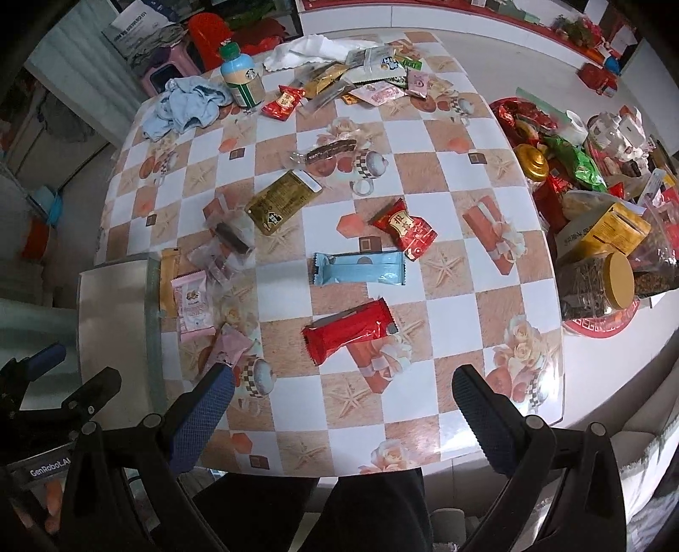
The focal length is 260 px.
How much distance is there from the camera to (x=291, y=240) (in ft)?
1.021

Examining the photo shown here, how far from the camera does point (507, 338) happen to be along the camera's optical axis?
0.881 ft

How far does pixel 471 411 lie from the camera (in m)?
0.087

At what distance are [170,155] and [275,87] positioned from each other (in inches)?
9.01

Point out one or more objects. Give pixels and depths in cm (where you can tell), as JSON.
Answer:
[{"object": "long red packet", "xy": [349, 329], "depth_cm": 27.5}, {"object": "bare metal tray", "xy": [113, 314]}, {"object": "gold packet", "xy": [281, 201], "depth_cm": 31.6}, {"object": "light blue packet", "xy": [360, 268], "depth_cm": 28.5}, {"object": "pink packet", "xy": [193, 306], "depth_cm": 28.7}, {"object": "small red packet", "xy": [405, 226], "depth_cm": 28.0}]

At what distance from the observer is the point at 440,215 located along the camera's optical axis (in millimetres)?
302

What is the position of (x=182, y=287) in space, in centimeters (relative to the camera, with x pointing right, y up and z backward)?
(-20.6, 0.3, -29.5)

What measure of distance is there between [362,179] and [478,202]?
15.8 centimetres

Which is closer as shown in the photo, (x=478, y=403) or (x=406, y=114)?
(x=478, y=403)

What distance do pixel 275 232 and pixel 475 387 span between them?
0.939 ft

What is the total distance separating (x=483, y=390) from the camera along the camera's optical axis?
0.082 m

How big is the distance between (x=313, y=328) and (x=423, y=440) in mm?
186

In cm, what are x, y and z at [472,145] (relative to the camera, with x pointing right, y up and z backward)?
(19.4, 21.4, -31.0)

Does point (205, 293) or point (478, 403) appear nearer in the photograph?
point (478, 403)

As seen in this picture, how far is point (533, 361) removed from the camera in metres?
0.257

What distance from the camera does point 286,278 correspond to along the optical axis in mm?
305

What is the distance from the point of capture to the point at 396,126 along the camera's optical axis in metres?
0.329

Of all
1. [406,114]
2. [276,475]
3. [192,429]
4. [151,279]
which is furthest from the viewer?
[406,114]
